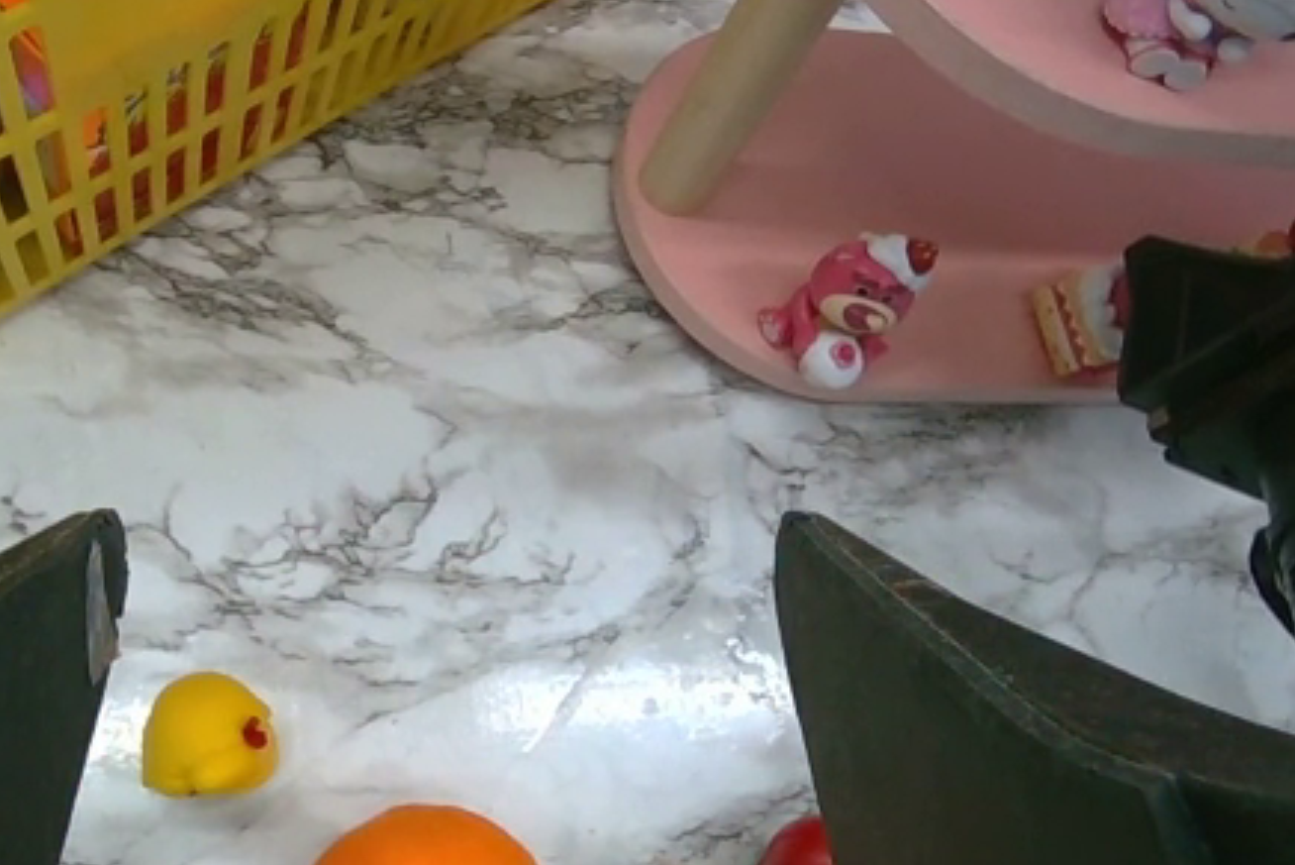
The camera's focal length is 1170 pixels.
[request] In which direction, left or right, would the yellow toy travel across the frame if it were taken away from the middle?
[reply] Left.
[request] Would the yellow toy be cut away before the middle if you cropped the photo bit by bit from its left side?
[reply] Yes.
